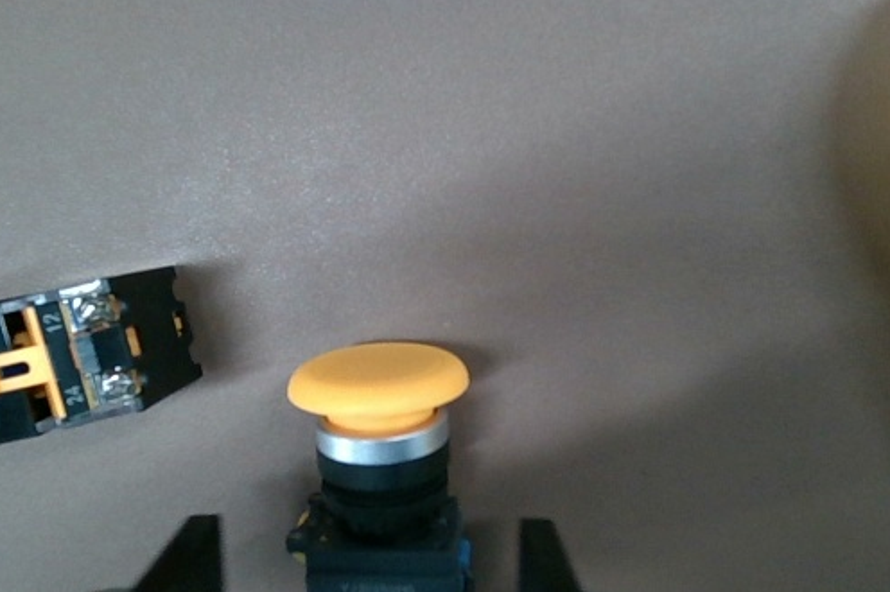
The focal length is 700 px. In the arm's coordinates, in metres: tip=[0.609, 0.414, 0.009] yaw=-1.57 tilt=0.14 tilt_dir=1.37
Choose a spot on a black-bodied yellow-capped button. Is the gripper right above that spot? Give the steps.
Black-bodied yellow-capped button: pixel (379, 402)
Where the gripper would land: (376, 549)
Error right in the image ≈ 0.004 m
Error up in the image ≈ 0.039 m
Image right, in the arm's axes = (cos(yaw), sin(yaw)) = (cos(-1.57), sin(-1.57)) = (0.001, -1.000)
Image up, in the arm's axes = (-sin(yaw), cos(yaw)) = (1.000, 0.001)
Move = error right × image right + error up × image up = 0.004 × (0.001, -1.000) + 0.039 × (1.000, 0.001) = (0.039, -0.004) m
New position = tip + move = (0.609, 0.414) + (0.039, -0.004) = (0.648, 0.410) m
Distance to move = √(0.039² + (-0.004)²) = 0.039 m
Lined up (within 0.02 m)? 0.039 ≥ 0.02, so no
